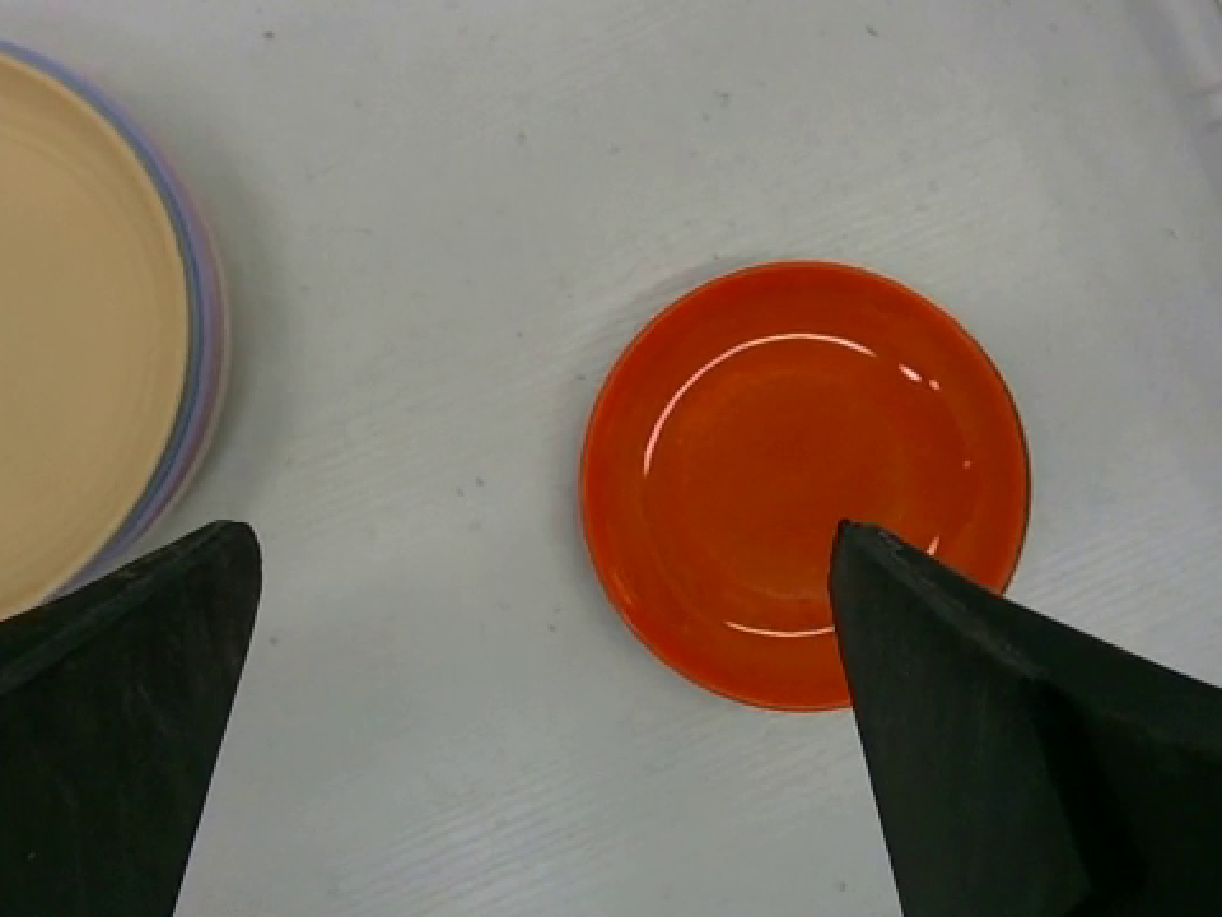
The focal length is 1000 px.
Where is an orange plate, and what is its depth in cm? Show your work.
Position in the image: (803, 475)
Endpoints: (618, 610), (975, 344)
Size in the image = sqrt((975 - 618)^2 + (610 - 344)^2) = 445 px
Physical size ≈ 15.0 cm
Depth = focal length * physical size / size in the image = 1000 * 15.0 / 445 = 33.7 cm
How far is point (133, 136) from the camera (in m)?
0.313
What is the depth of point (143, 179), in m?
0.309
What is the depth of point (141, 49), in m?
0.363
